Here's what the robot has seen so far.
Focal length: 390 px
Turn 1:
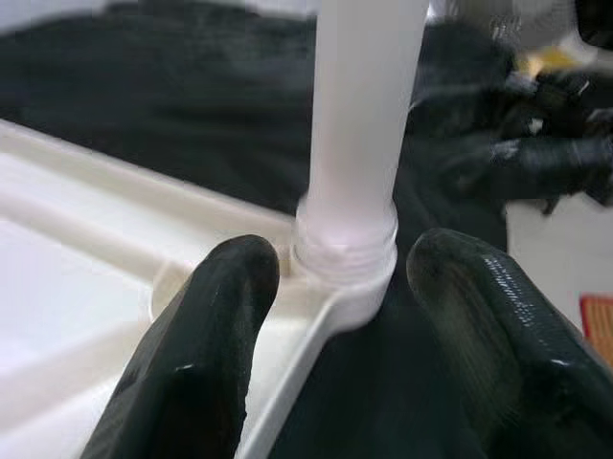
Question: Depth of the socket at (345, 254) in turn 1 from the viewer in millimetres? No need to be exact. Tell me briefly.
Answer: That's 189 mm.

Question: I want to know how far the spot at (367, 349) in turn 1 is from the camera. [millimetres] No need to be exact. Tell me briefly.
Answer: 189 mm, roughly.

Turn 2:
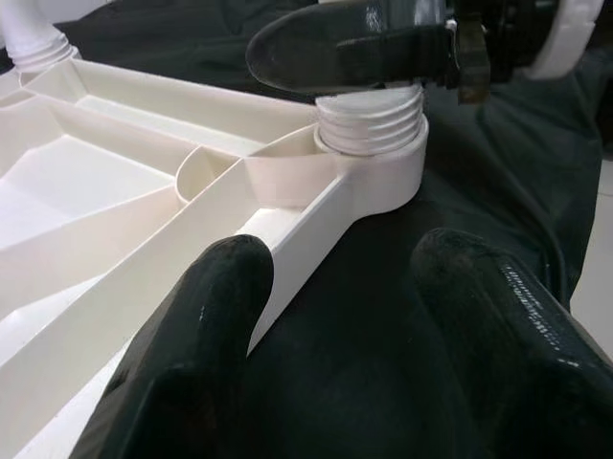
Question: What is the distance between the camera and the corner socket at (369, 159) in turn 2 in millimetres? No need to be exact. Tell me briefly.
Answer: Its depth is about 178 mm.

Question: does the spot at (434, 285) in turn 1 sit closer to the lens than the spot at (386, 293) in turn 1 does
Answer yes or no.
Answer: Yes.

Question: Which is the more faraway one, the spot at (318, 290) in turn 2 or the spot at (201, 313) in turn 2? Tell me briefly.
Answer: The spot at (318, 290) in turn 2, I'd say.

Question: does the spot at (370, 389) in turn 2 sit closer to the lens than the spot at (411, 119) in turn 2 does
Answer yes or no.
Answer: Yes.

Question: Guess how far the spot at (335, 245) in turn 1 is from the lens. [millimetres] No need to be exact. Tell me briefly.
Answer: Roughly 190 mm.

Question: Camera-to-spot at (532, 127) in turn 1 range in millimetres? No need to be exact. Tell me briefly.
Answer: The depth is 203 mm.

